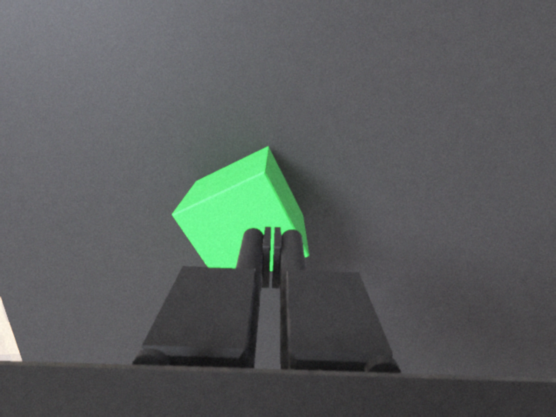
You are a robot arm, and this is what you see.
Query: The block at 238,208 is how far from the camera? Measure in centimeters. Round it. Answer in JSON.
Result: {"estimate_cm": 15}
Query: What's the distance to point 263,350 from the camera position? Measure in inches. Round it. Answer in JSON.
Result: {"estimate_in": 10}
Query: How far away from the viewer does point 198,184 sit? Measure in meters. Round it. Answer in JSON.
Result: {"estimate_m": 0.18}
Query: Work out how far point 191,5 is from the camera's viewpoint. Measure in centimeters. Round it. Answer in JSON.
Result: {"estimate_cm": 15}
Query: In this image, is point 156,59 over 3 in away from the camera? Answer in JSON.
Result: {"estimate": true}
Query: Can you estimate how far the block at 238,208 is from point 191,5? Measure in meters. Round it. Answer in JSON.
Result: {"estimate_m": 0.10}
